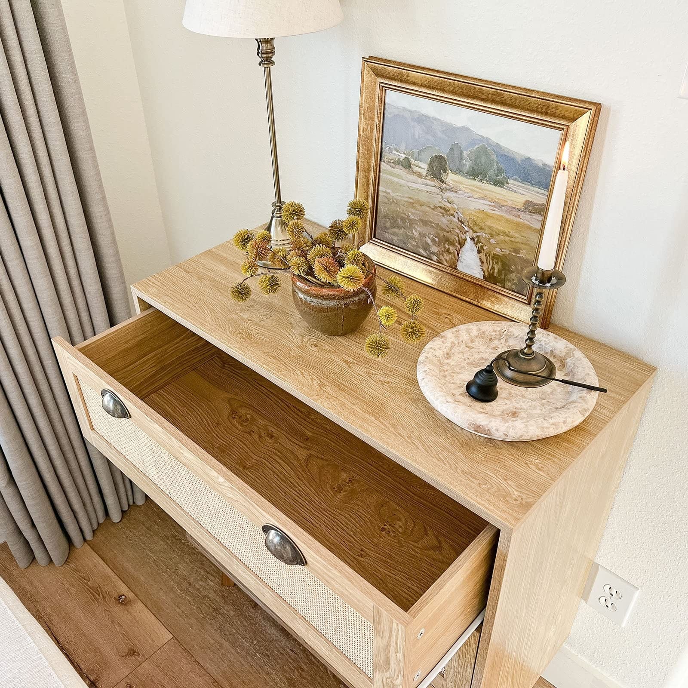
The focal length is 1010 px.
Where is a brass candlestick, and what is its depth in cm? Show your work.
Pixel: (528, 355)
Edges: (519, 385), (545, 270)
Size in the image = √((545 - 519)² + (385 - 270)²) = 118 px
Real size ≈ 18.9 cm
Depth = focal length · real size / size in the image = 1010 · 18.9 / 118 = 161.8 cm
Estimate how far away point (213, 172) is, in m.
2.323
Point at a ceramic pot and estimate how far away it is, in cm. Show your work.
Pixel: (333, 303)
Edges: (296, 306), (374, 296)
Size in the image = √((374 - 296)² + (306 - 296)²) = 79 px
Real size ≈ 13.4 cm
Depth = focal length · real size / size in the image = 1010 · 13.4 / 79 = 171.3 cm
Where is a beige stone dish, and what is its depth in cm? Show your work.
Pixel: (511, 398)
Edges: (418, 364), (595, 402)
Size in the image = √((595 - 418)² + (402 - 364)²) = 181 px
Real size ≈ 28.9 cm
Depth = focal length · real size / size in the image = 1010 · 28.9 / 181 = 161.3 cm
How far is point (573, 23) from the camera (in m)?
1.537
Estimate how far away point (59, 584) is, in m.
2.409
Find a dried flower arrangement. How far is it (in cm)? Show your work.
Pixel: (327, 269)
Edges: (242, 229), (424, 327)
Size in the image = √((424 - 242)² + (327 - 229)²) = 207 px
Real size ≈ 35.1 cm
Depth = focal length · real size / size in the image = 1010 · 35.1 / 207 = 171.3 cm
